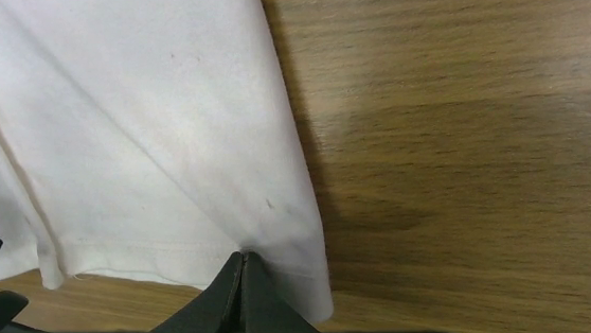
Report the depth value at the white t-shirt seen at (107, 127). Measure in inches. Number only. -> 5.9
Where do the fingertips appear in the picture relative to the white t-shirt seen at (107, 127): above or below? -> Below.
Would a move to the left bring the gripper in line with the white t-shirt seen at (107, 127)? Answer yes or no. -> Yes.
